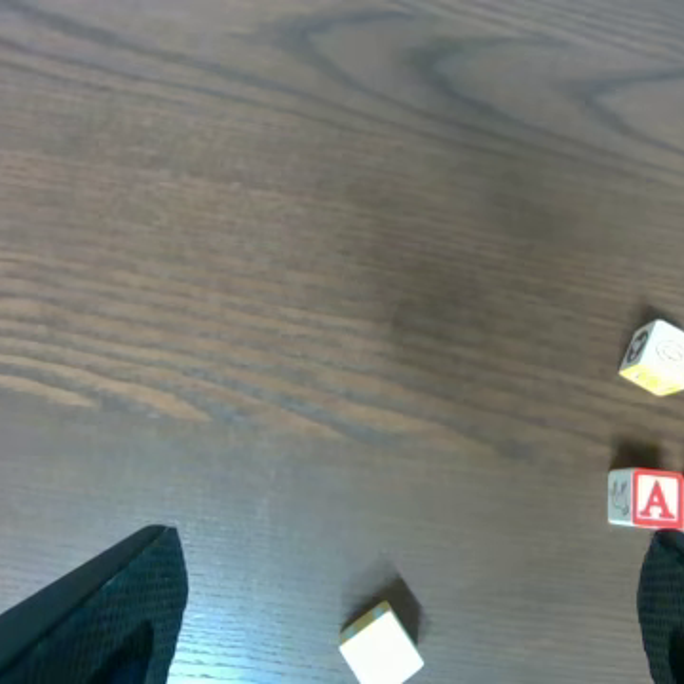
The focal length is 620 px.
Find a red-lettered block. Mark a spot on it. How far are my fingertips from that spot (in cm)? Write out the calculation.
Where the fingertips would meet: pixel (401, 560), depth ≈ 9.5 cm
Red-lettered block: pixel (645, 500), depth ≈ 32.5 cm
Forward = object depth - fingertip depth = 32.5 - 9.5 = 23.0 cm
Right of the fingertips ≈ 12.6 cm
Down from the fingertips ≈ 5.0 cm
Distance = √(forward² + right² + down²) = √(23.0² + 12.6² + 5.0²) = 26.7 cm
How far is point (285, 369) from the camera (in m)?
0.348
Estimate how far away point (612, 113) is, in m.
0.418
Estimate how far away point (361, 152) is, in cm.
38.7
